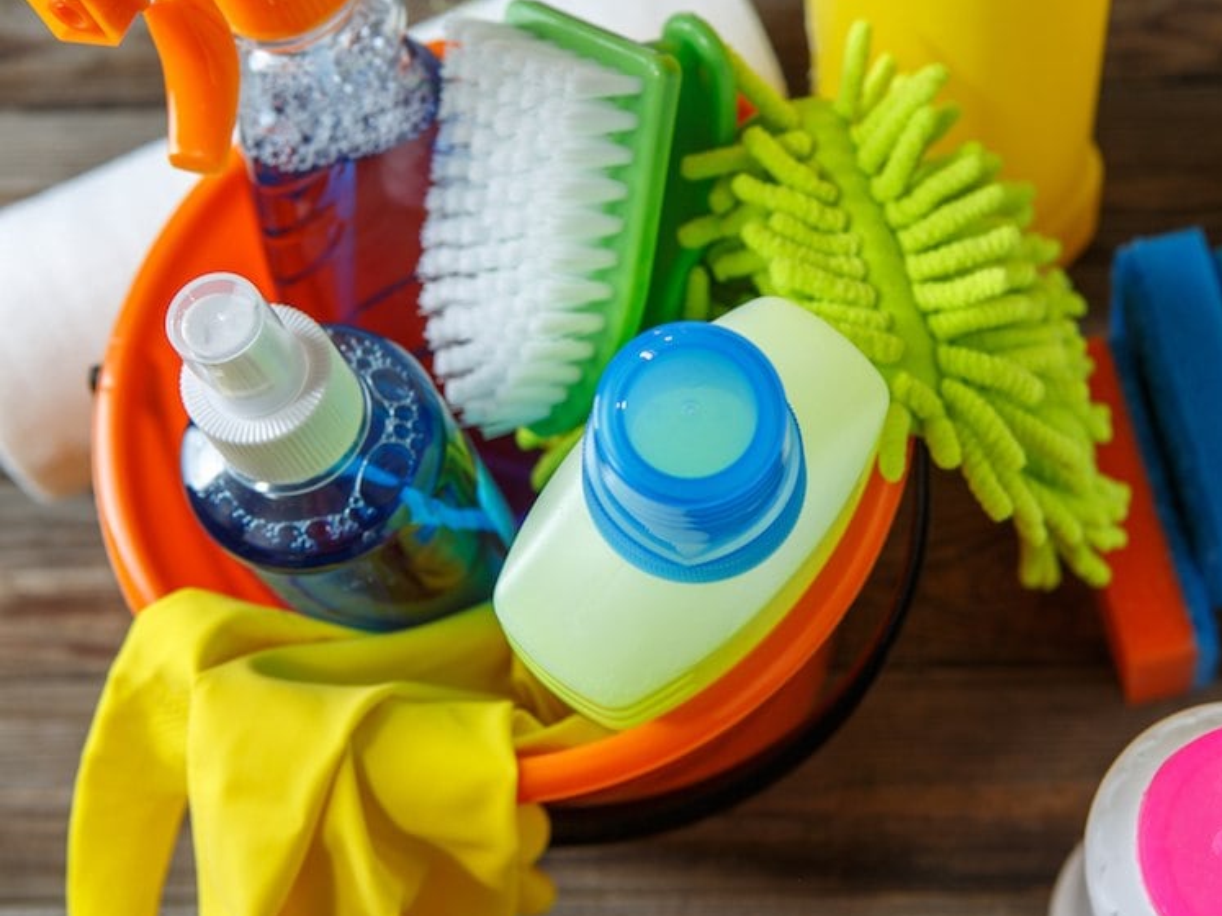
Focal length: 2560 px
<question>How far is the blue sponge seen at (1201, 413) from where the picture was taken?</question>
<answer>It's about 62.1 centimetres away.</answer>
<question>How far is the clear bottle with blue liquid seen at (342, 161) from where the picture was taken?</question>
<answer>It's about 56.7 centimetres away.</answer>
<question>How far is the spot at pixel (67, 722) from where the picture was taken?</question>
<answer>It's about 64.1 centimetres away.</answer>
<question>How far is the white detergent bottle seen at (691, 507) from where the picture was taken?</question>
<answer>It's about 47.6 centimetres away.</answer>
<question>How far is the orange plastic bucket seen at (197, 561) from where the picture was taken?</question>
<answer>It's about 57.6 centimetres away.</answer>
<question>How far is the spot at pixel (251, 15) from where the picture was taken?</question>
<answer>It's about 52.4 centimetres away.</answer>
